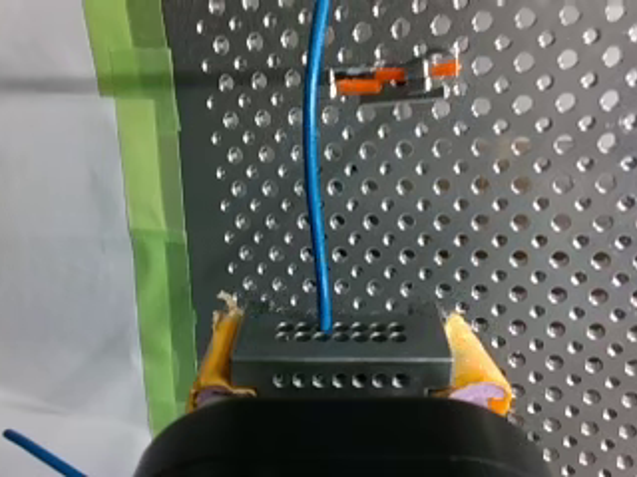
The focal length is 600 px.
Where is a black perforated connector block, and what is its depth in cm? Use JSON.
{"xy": [383, 356], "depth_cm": 10.9}
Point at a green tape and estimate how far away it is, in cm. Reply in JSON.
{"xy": [134, 64], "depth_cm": 35.1}
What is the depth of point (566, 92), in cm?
29.3
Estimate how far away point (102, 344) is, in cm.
42.9
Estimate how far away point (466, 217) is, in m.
0.325
